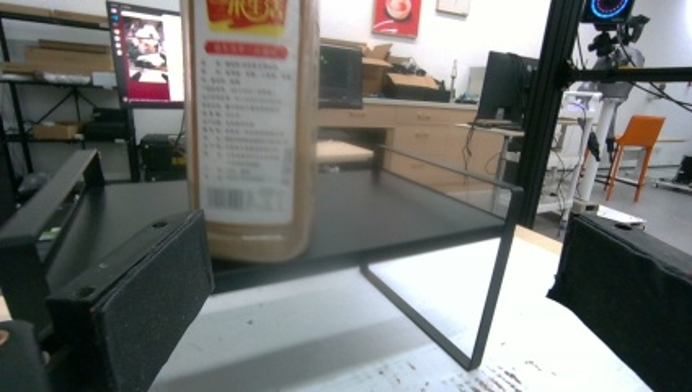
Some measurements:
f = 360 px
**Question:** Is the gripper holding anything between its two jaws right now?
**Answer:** No, its jaws are wide apart and it doesn't appear to be gripping anything.

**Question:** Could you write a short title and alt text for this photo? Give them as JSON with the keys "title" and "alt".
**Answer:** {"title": "Labelled bottle in a robot workspace", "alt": "A brownish bottle with a white label near a black metal rack on a white table, with monitors, cardboard boxes and an orange chair in the background."}

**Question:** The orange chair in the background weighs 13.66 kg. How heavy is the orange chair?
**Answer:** The orange chair weighs 13.66 kg.

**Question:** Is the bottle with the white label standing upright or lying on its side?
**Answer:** The bottle is upright.

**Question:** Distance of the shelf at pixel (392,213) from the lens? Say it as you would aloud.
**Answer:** thirty-one centimetres

